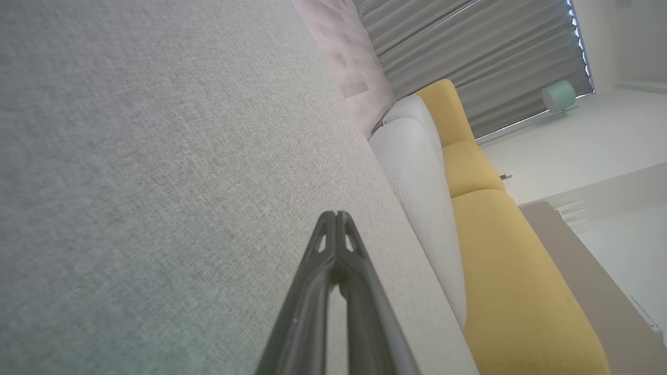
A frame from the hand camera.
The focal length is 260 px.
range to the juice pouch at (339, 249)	Can't see any juice pouch
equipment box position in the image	Not visible
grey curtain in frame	Y
